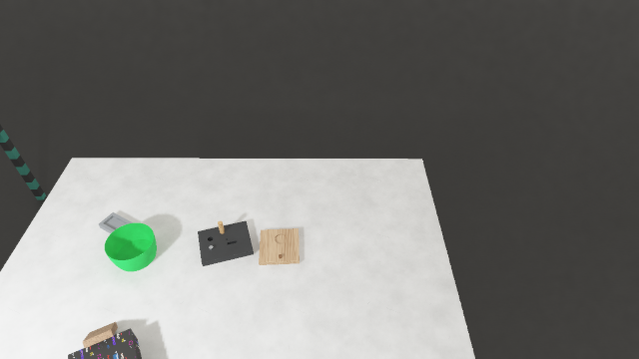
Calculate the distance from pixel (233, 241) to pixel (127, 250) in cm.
29

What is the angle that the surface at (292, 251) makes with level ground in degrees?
0

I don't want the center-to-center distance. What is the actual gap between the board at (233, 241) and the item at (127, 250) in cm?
11

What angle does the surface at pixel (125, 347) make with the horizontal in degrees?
0

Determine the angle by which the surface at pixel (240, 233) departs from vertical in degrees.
90

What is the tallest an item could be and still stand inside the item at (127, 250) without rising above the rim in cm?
6

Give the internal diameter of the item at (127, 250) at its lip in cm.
12

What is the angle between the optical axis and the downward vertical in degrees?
46

